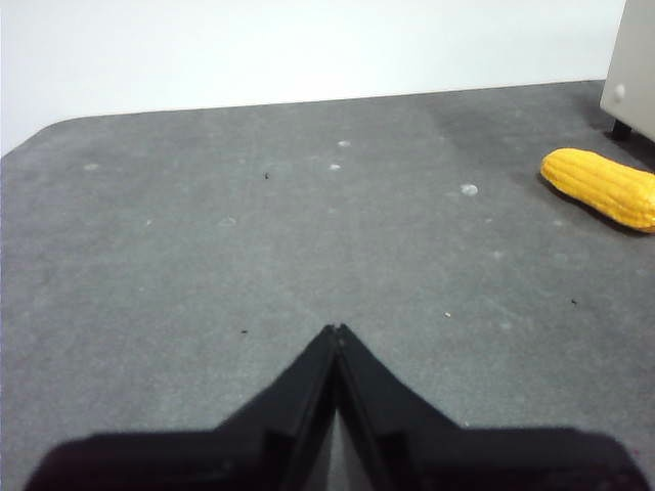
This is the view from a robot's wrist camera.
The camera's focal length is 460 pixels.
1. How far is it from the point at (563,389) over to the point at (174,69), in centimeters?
Around 66.7 cm.
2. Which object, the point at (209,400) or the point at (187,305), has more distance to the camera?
The point at (187,305), it's more distant.
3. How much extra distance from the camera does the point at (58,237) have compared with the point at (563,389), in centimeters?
About 15.9 cm.
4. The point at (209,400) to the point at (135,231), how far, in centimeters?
The distance is about 21.5 cm.
